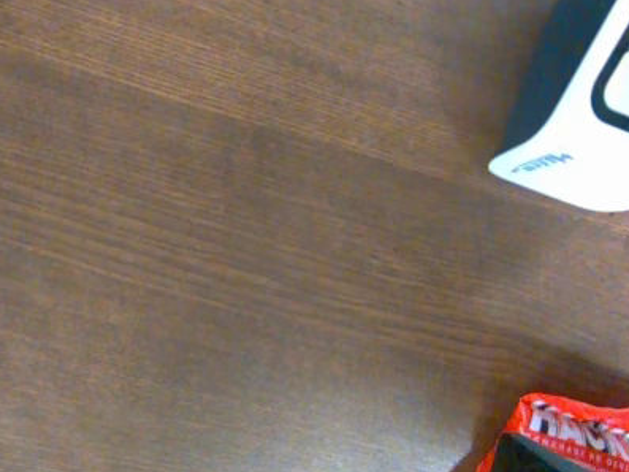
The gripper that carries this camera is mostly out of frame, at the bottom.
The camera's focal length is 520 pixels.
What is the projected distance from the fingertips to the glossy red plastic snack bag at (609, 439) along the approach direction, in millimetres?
161 mm along the approach axis.

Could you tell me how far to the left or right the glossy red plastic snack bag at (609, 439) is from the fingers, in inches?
That's 8.6 in to the right.

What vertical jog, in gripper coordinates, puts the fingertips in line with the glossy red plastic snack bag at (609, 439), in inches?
Go 5.7 in down.

